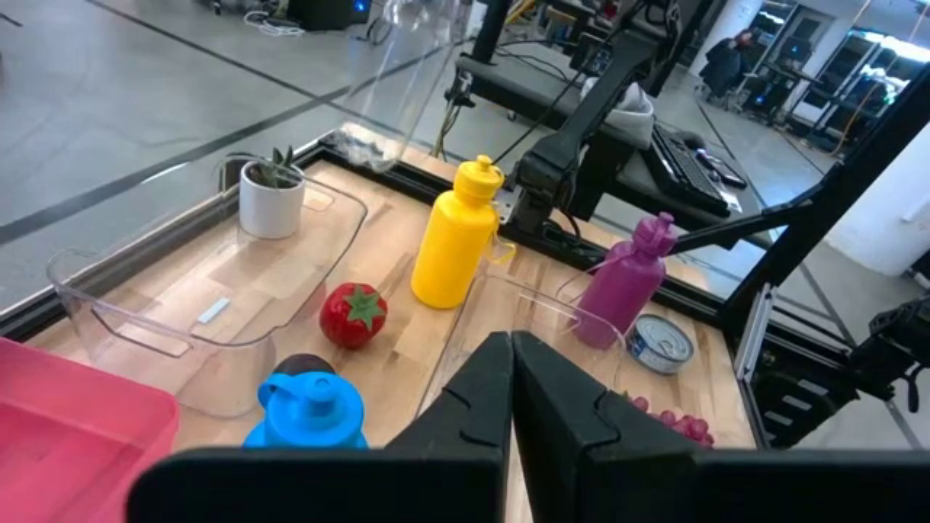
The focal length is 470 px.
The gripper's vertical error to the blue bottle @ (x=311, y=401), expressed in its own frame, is 7.9 cm down.
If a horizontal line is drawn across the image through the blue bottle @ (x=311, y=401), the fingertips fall above it.
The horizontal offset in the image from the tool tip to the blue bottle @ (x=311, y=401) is 8.4 cm to the left.
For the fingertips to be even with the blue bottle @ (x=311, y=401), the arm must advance 8.8 cm.
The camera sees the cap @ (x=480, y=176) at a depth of 50.1 cm.
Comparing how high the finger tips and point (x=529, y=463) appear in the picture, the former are higher.
